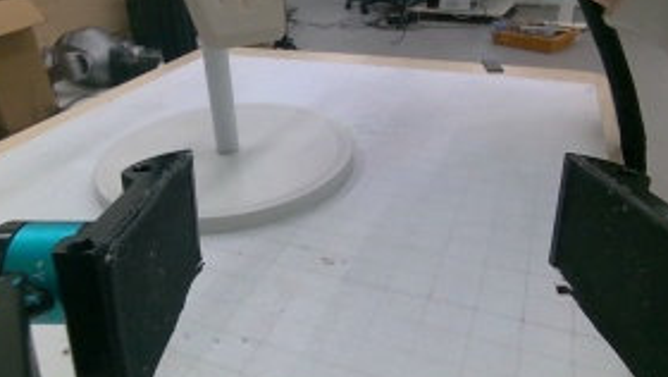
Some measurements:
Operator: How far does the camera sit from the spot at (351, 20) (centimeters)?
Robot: 352.3 cm
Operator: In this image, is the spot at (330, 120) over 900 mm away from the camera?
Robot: nope
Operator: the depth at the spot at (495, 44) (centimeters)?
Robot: 292.8 cm
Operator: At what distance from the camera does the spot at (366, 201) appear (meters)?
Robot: 0.370 m
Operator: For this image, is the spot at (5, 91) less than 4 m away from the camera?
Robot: yep
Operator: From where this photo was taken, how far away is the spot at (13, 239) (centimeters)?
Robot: 7.4 cm
